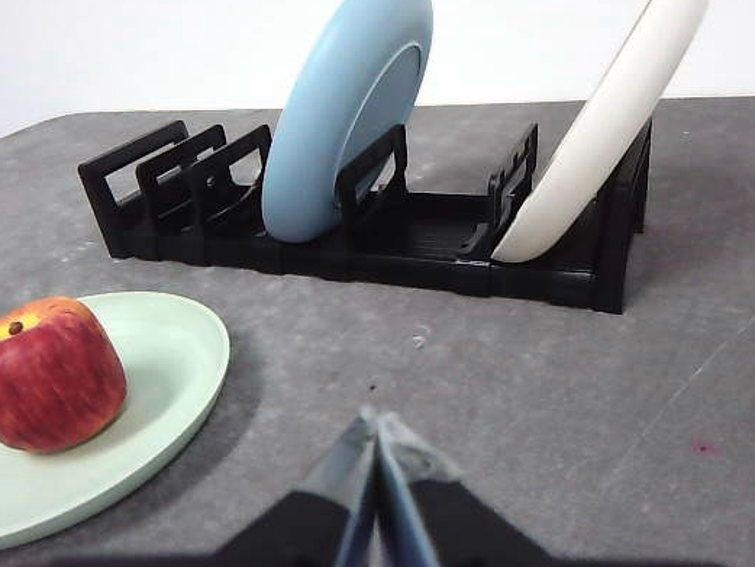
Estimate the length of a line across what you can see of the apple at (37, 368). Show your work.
True span ≈ 7.6 cm
Endpoints: (7, 313), (79, 444)
Span in pixels = √((79 − 7)² + (444 − 313)²) = 149 px
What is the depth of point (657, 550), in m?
0.245
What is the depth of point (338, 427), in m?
0.328
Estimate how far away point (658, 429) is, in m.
0.296
